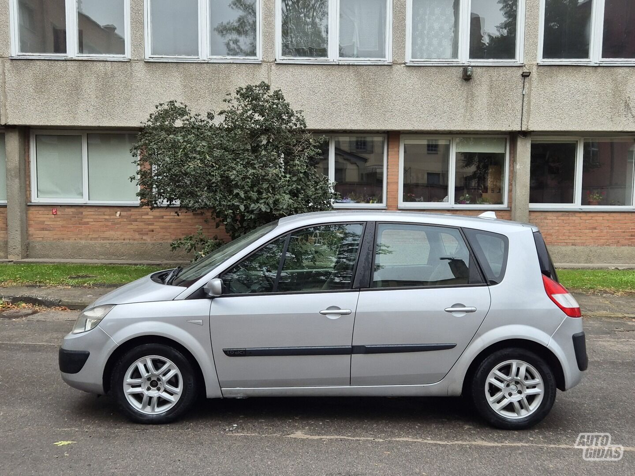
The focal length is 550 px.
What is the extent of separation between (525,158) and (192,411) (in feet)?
34.5

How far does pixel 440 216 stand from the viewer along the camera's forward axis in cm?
452

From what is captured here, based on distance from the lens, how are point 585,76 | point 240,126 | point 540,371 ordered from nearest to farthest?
point 540,371
point 240,126
point 585,76

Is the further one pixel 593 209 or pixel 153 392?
pixel 593 209

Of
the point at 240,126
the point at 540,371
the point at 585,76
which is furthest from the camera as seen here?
the point at 585,76

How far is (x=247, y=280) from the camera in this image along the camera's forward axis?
4.24 m

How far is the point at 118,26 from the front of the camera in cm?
1252

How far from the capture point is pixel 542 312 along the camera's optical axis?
4125 millimetres

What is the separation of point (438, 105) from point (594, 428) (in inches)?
365

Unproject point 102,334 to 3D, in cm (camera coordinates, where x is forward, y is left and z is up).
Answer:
(412, 160, -72)

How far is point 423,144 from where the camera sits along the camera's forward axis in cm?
1301

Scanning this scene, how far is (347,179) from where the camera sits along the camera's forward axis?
1308 centimetres

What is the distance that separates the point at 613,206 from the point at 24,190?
13.9 metres

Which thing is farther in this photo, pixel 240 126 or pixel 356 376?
pixel 240 126

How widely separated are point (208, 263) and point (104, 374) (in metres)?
1.17

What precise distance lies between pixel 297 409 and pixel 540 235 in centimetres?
244

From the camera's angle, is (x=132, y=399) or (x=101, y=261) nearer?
(x=132, y=399)

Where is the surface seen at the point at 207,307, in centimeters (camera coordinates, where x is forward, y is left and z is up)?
(413, 82, -52)

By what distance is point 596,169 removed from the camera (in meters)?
13.1

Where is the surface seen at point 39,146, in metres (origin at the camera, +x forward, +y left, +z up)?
(13.07, 6.57, 2.16)

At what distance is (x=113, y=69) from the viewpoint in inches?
485

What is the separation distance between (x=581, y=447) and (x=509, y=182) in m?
9.87

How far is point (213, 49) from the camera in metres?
12.5
